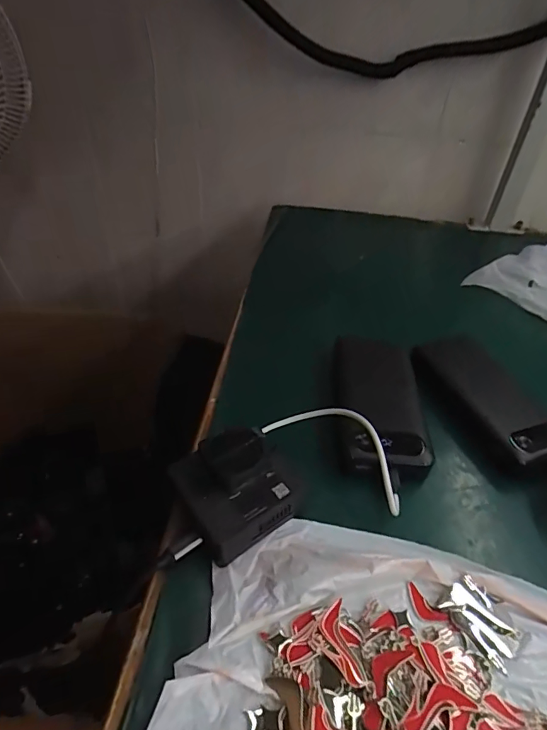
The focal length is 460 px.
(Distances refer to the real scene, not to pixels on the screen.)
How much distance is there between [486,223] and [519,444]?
0.48m

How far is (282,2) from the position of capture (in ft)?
2.28

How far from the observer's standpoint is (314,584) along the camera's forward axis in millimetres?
279

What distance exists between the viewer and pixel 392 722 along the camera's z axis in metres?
0.23

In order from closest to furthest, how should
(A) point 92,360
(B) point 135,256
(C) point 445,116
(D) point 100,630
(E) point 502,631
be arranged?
(E) point 502,631 < (D) point 100,630 < (C) point 445,116 < (A) point 92,360 < (B) point 135,256

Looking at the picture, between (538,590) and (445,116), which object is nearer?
(538,590)

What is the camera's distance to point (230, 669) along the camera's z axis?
10.04 inches

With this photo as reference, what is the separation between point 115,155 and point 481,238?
613mm

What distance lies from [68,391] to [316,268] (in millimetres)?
569

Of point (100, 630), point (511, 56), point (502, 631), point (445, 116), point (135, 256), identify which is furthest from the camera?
point (135, 256)

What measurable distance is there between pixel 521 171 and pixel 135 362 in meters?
0.75

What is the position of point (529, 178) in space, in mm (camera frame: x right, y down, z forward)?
(381, -279, 680)

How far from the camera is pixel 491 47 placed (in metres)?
0.67

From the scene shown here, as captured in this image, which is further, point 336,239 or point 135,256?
point 135,256

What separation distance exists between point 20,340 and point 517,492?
0.85 metres

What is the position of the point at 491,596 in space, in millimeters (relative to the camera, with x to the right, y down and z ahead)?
(141, 150, 295)

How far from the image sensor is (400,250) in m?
0.75

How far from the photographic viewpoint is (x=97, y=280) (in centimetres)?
106.4

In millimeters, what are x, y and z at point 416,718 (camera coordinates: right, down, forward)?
(75, 185, 240)

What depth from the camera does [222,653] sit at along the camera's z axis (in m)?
0.26

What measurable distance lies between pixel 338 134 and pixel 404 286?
31.1cm

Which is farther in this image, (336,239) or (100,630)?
(336,239)

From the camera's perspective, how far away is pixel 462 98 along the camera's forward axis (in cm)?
74.2
